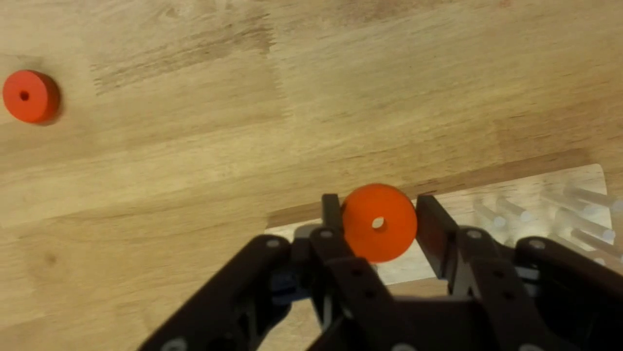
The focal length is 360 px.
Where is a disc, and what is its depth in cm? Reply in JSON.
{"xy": [381, 244], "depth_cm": 16.2}
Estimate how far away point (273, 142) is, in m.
0.25
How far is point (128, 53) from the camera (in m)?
0.25
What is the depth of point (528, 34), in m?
0.22
